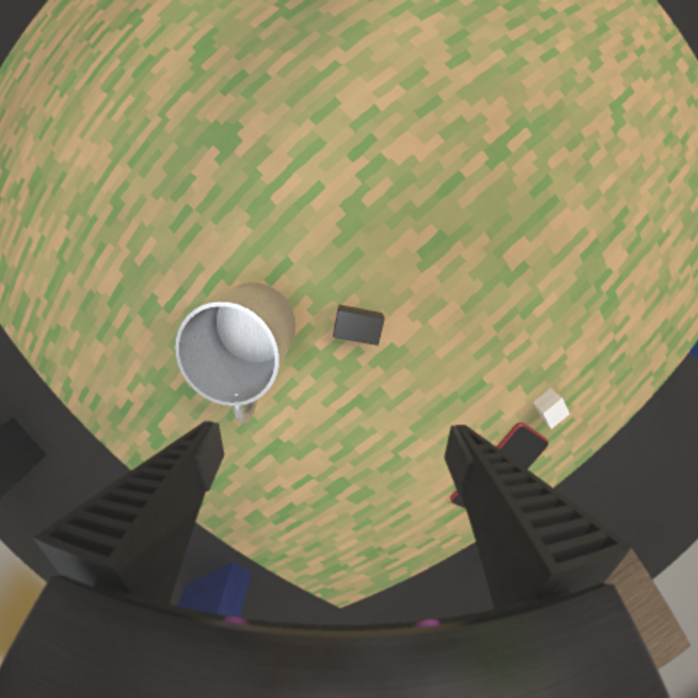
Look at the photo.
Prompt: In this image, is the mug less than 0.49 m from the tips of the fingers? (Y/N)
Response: Y

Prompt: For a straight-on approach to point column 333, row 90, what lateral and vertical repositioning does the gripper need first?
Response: left 0.003 m and up 0.213 m

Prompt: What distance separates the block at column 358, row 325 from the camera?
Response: 0.326 m

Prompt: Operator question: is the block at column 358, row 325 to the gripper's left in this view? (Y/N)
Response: N

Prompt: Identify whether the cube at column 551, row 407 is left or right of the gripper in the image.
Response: right

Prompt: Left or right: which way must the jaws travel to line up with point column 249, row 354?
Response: left

